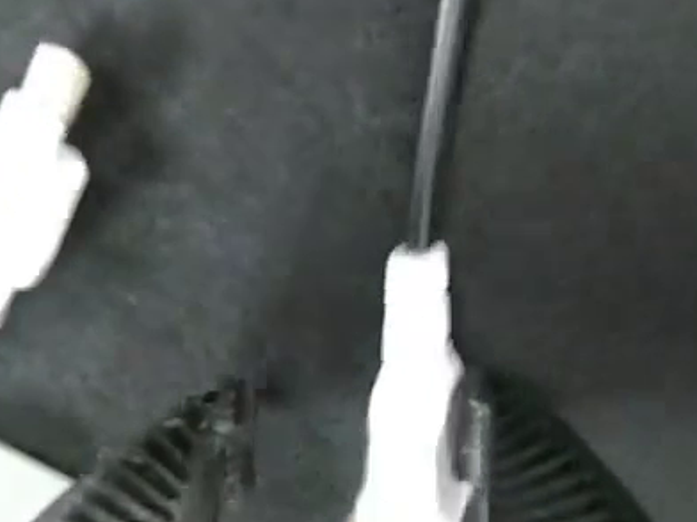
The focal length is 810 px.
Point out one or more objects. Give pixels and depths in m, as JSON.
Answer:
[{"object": "white plug", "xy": [411, 412], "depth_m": 0.116}]

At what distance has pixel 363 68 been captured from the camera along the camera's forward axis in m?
0.096

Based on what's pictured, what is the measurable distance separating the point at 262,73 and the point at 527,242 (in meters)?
0.040

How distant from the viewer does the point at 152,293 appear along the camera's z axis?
0.363 ft

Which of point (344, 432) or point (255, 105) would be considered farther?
point (344, 432)

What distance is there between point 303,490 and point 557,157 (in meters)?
0.066

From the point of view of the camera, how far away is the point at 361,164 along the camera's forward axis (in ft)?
0.332

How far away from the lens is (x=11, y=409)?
4.74 inches

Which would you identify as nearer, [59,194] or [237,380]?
[59,194]

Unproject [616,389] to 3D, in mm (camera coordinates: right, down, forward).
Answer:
(39, 19, 118)

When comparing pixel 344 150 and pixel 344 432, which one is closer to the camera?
pixel 344 150

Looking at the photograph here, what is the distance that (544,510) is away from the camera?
96 millimetres

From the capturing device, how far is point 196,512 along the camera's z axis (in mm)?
100

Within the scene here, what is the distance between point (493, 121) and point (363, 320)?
0.032 meters

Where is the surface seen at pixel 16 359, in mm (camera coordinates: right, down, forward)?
(-49, 14, 116)

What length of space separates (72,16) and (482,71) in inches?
1.88

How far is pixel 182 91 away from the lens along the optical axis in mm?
97

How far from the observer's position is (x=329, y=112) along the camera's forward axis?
0.098 meters
